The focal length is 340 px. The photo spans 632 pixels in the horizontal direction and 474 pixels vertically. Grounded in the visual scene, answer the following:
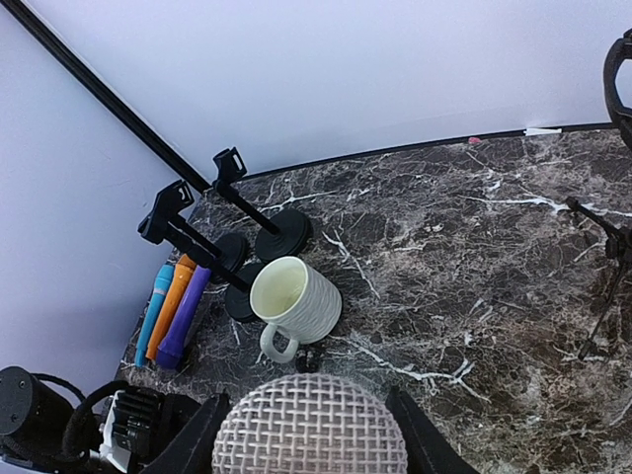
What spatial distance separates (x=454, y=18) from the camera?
36.2 cm

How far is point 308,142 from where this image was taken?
682 mm

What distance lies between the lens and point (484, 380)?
0.993 ft

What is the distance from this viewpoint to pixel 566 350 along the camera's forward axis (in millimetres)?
266

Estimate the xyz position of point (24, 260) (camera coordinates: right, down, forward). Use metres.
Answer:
(-0.622, 0.049, 0.563)

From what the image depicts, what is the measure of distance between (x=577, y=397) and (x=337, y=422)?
33.5 cm

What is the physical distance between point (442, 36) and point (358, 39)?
125mm

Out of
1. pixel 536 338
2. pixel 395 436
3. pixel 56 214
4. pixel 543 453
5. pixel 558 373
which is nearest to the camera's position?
pixel 395 436

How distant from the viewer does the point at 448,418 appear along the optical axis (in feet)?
0.98

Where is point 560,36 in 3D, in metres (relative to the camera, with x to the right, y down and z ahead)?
(0.341, -0.272, 0.310)

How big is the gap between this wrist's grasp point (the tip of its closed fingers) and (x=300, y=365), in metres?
0.36

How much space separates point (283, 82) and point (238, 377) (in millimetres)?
502

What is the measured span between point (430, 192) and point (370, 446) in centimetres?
47.2

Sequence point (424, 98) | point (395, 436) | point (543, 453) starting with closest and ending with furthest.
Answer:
point (395, 436) → point (543, 453) → point (424, 98)

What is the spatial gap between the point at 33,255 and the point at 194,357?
0.44 metres

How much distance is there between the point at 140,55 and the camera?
22.99 inches

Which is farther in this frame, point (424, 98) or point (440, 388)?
point (424, 98)

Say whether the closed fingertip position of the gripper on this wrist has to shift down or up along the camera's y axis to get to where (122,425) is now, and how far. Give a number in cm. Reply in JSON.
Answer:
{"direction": "down", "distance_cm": 5.6}

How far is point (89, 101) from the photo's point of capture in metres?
0.68

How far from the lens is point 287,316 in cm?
39.7

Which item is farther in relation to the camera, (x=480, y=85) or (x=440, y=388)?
(x=480, y=85)

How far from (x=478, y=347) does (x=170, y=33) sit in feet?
2.29

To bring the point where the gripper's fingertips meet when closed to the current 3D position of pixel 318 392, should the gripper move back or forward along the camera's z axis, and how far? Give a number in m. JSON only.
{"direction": "back", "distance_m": 0.028}

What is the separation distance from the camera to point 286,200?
668mm

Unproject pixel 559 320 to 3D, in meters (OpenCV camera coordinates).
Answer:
(0.271, 0.089, 0.287)

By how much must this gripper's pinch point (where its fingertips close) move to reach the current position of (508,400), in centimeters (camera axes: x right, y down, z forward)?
(20.5, 11.4, 18.3)
